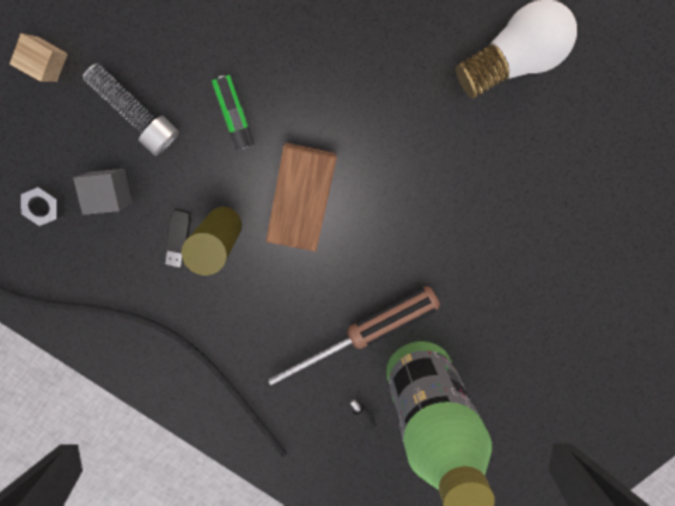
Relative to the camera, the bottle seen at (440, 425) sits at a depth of 0.321m.
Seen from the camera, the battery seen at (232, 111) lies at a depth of 0.339m.
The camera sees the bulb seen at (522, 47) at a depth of 0.314m.
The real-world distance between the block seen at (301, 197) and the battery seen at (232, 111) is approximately 0.077m.
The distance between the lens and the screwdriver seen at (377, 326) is 0.389m.
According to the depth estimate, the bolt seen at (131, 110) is 0.331m from the camera.
